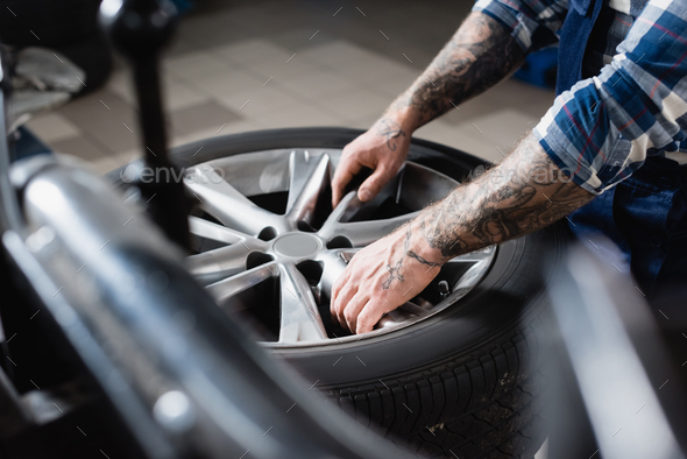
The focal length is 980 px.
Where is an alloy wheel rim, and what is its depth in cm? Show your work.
Location: (309, 239)
Edges: (190, 218), (488, 269)
Apparent size = √((488 − 190)² + (269 − 218)²) = 302 px
True size ≈ 42.5 cm
Distance from the camera = focal length × true size ÷ apparent size = 980 × 42.5 ÷ 302 = 137.9 cm
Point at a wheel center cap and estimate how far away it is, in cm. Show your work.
Location: (297, 245)
Edges: (274, 246), (320, 244)
Apparent size = √((320 − 274)² + (246 − 244)²) = 46 px
True size ≈ 6.4 cm
Distance from the camera = focal length × true size ÷ apparent size = 980 × 6.4 ÷ 46 = 136.3 cm
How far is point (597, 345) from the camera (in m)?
1.153
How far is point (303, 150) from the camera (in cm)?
146.1
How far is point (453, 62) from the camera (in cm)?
144.0
